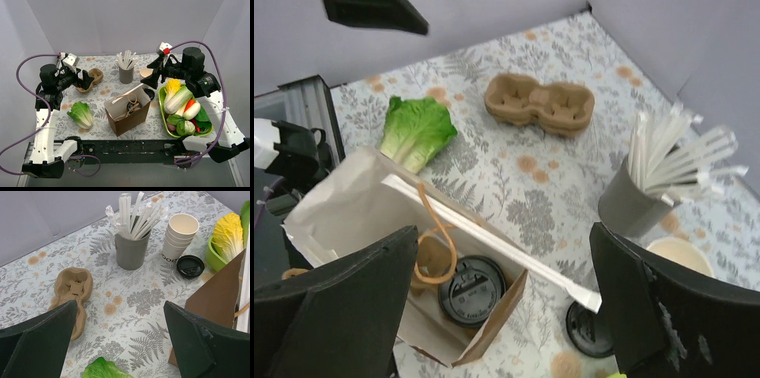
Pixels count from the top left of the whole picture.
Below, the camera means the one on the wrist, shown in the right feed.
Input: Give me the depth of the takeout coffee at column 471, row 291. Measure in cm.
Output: 38.9 centimeters
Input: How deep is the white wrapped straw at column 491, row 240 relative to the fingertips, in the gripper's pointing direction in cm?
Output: 6.4 centimeters
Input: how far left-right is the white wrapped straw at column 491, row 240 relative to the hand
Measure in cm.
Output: 1.3 centimeters to the left
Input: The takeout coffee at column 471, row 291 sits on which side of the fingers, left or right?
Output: left
